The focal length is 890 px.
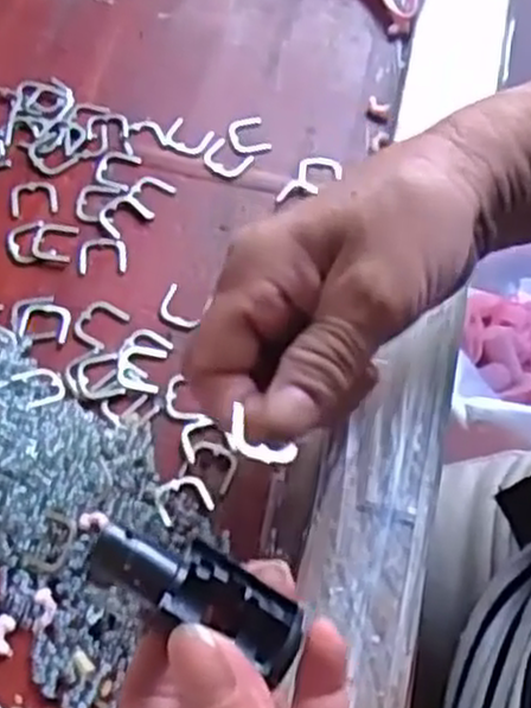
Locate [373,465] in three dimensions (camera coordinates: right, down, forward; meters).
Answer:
(0.037, 0.038, 0.308)

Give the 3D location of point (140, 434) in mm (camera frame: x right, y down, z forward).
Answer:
(-46, 29, 324)

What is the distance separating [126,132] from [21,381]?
13.2 centimetres

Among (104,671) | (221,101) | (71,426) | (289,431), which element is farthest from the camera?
(221,101)

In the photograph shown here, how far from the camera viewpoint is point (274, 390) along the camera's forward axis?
0.257 meters

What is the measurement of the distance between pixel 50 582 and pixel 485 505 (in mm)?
214

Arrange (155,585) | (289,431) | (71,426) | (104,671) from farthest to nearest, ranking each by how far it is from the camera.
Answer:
(71,426) → (104,671) → (289,431) → (155,585)

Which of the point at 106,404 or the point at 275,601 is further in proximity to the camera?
the point at 106,404

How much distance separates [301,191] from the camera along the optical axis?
386 millimetres

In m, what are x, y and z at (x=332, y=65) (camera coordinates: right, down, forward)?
(0.032, -0.139, 0.424)

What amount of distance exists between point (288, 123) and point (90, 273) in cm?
11.7

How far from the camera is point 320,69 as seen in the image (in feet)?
1.384

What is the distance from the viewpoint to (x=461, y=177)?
26.4 cm

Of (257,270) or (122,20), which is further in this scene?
(122,20)

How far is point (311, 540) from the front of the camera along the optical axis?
0.971 feet

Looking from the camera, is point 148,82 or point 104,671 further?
point 148,82

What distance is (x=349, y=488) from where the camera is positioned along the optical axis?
305 mm

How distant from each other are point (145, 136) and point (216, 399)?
18.0cm

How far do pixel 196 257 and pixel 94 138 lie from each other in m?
0.077

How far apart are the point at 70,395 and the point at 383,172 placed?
0.473ft

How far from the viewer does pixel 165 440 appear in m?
0.326

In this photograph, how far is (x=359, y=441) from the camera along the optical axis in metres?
0.311

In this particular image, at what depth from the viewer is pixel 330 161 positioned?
1.296ft
